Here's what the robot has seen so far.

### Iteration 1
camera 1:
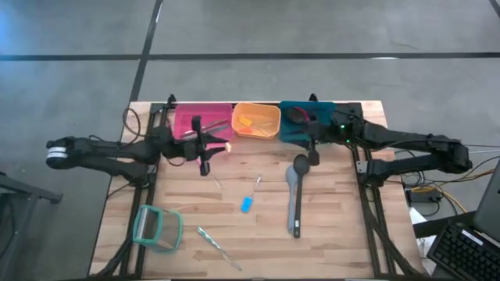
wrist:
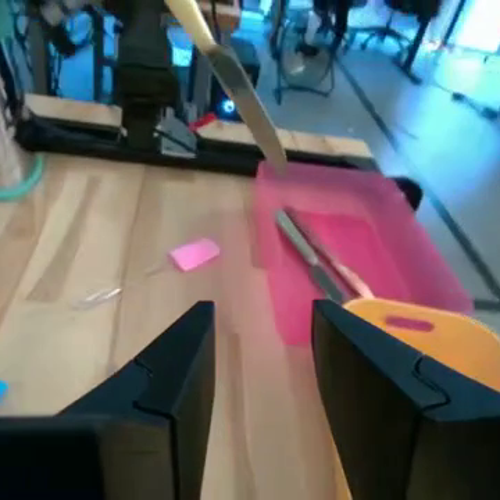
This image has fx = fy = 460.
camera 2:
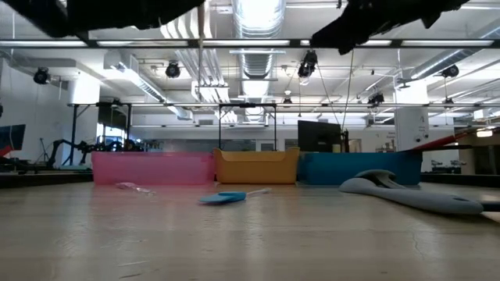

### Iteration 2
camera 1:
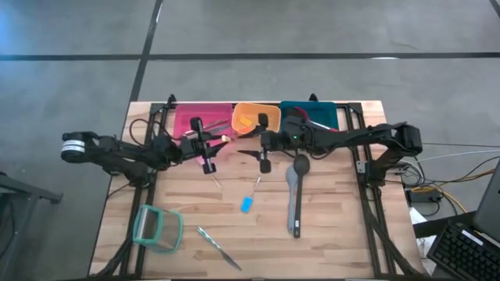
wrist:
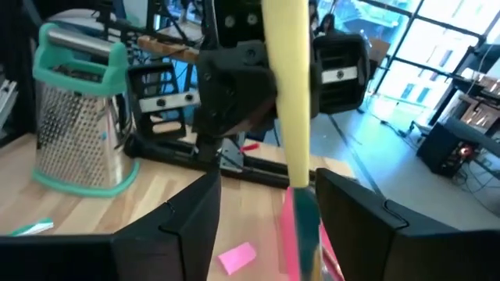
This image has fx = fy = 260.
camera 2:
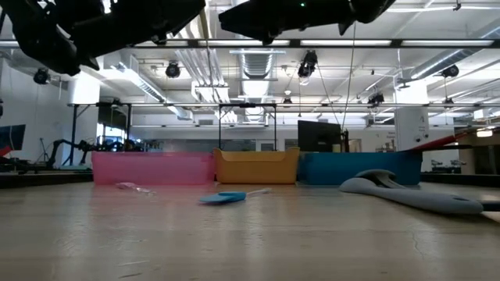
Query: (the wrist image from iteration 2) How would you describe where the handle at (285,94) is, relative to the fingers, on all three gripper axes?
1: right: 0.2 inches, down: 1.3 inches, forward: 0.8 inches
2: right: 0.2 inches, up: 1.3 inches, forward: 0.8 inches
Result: 2
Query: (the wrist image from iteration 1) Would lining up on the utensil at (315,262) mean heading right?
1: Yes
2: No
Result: 1
